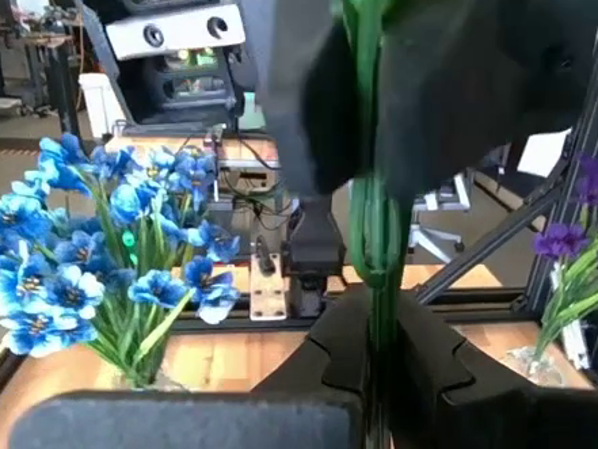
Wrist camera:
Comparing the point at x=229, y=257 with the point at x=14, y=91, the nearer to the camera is the point at x=229, y=257.
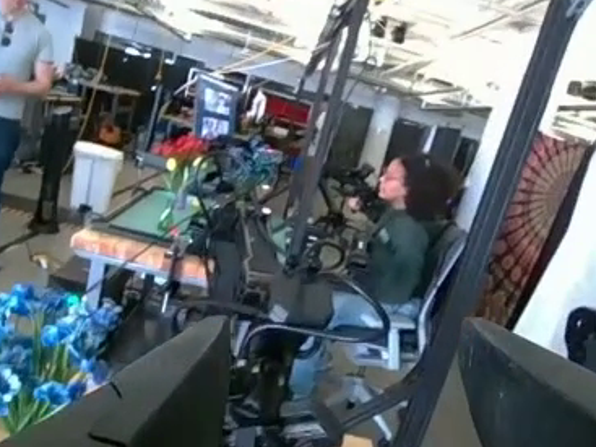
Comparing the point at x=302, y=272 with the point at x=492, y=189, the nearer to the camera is the point at x=302, y=272.
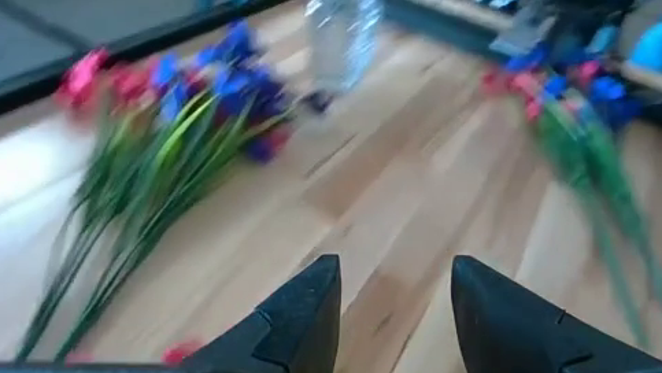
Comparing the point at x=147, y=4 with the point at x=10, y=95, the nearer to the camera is the point at x=10, y=95.
